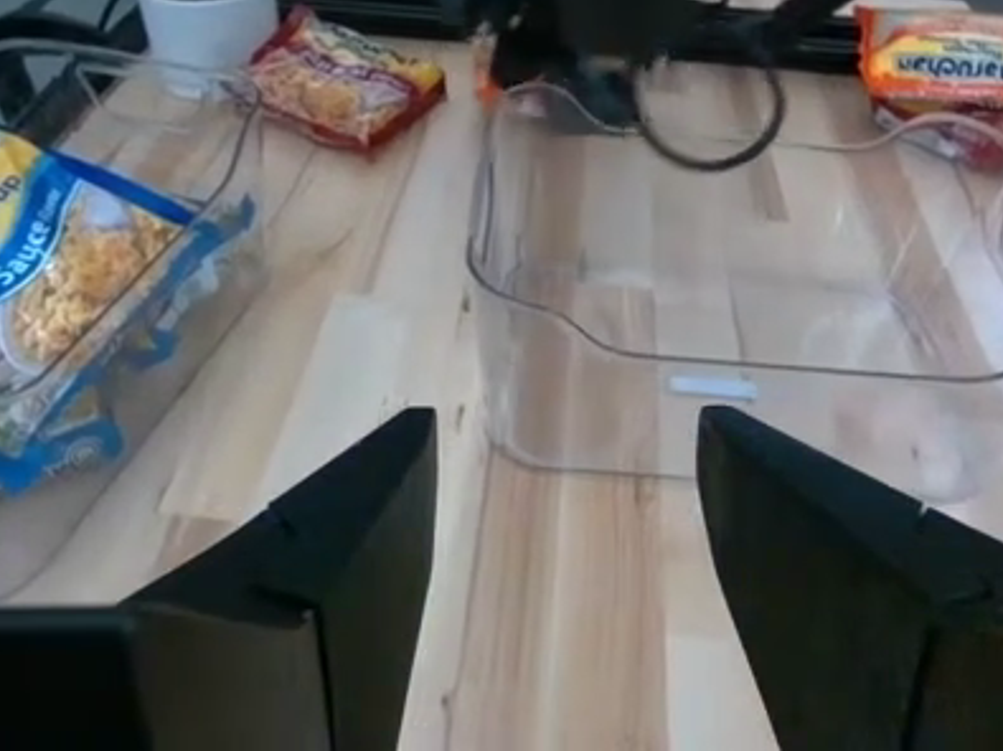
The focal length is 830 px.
(1) If the robot turned its wrist camera as little as possible so that the red-orange Maruchan packet at <344, 87> just slipped out of view, would it turn left or right?
Solution: right
(2) Would the right arm have the shorter reach to the red-orange Maruchan packet at <344, 87>, if arms stood at the photo's left and right edges?
Solution: no
